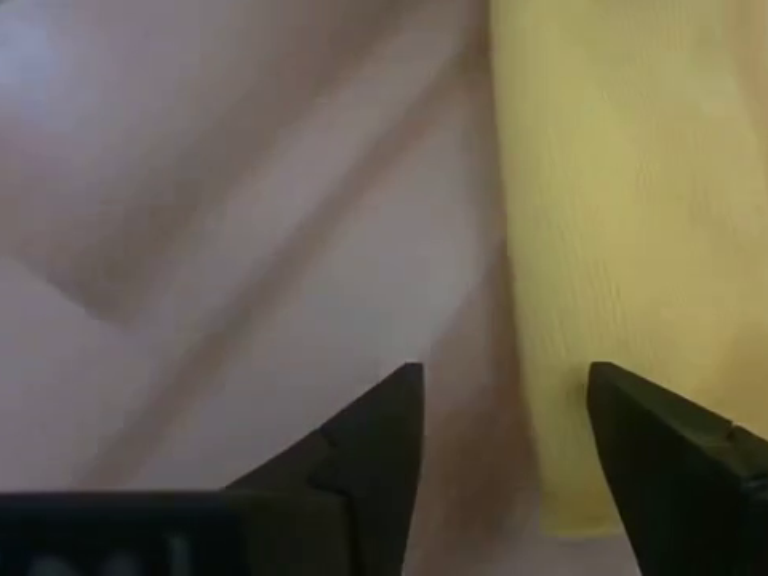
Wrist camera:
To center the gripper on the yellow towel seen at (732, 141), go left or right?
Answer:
right
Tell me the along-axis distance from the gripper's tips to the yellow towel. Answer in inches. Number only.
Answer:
2.4
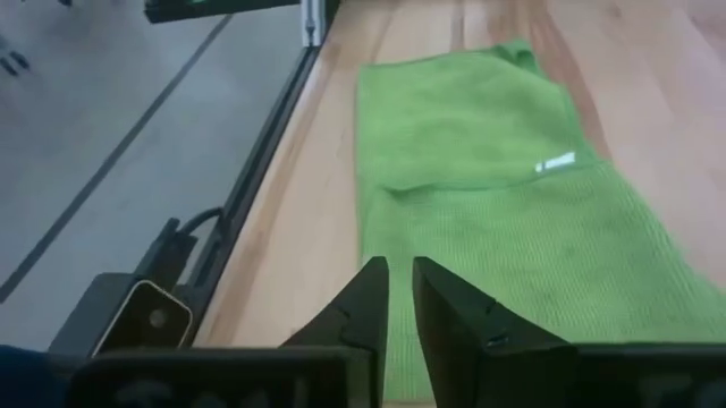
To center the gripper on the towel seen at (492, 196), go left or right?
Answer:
right
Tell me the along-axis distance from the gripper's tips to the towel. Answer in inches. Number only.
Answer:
4.8
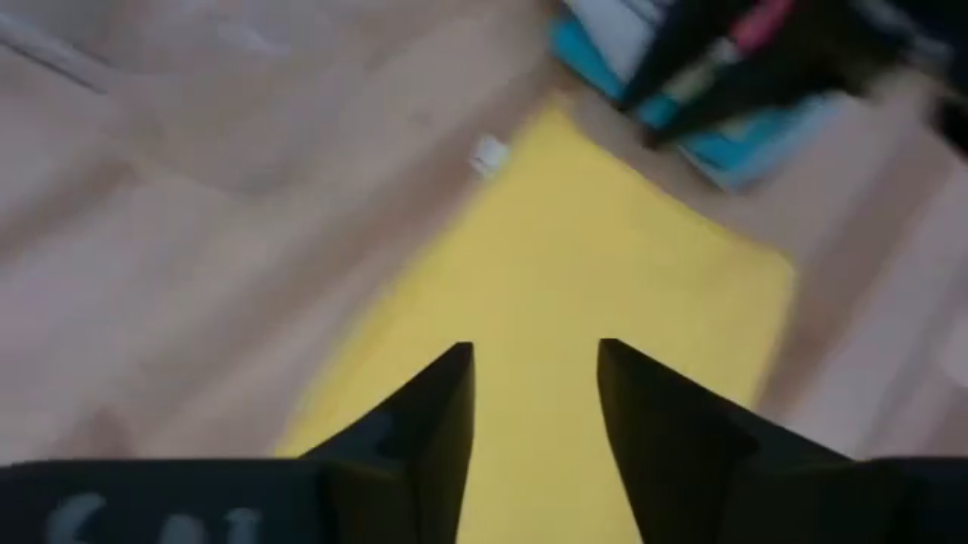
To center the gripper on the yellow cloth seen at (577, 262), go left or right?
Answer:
right
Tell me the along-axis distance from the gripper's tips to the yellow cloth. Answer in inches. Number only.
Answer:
6.9
